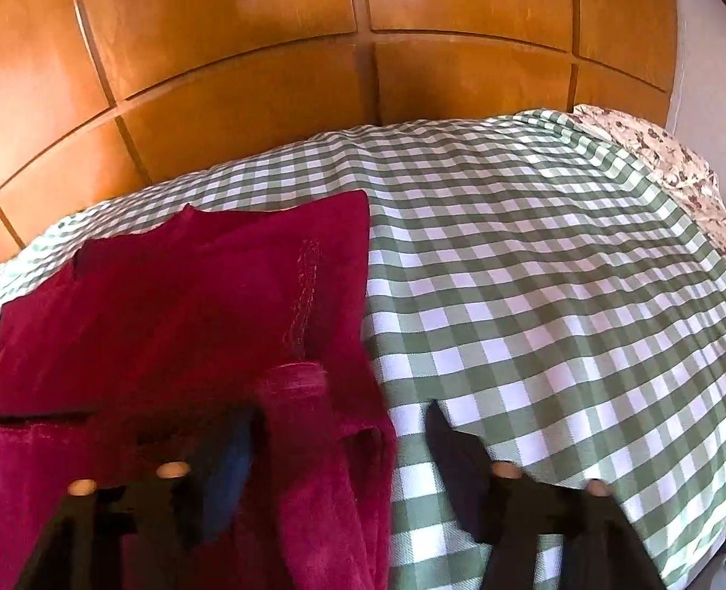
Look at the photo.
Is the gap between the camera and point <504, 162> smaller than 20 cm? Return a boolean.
false
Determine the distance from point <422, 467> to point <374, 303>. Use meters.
about 0.101 m
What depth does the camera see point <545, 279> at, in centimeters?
about 21.4 cm
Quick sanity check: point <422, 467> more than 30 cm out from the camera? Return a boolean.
false
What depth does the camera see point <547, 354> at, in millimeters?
about 168 mm
